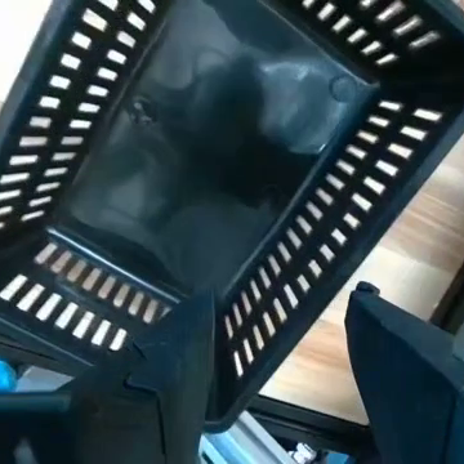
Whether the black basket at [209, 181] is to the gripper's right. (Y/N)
N

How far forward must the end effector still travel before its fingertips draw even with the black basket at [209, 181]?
Estimated 8.1 cm.

